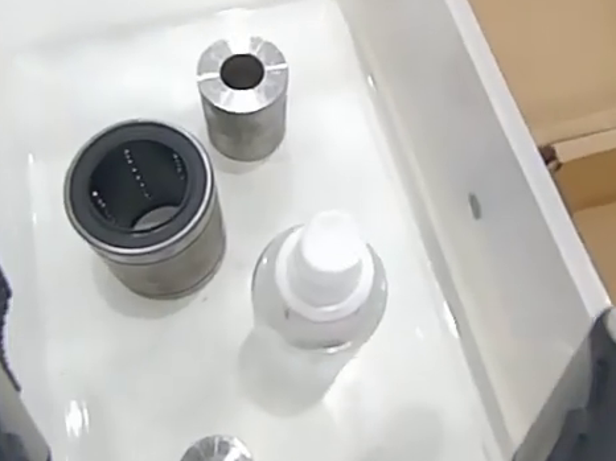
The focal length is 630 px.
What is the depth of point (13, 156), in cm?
29.1
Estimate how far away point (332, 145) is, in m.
0.305
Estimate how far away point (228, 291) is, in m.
0.272
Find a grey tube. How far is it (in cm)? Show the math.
Location: (245, 102)
Edges: (201, 99), (286, 99)
Span in pixels = 286 - 201 = 85 px
Actual span ≈ 3.4 cm
Depth = focal length * actual span / span in pixels = 630 * 3.4 / 85 = 25.2 cm
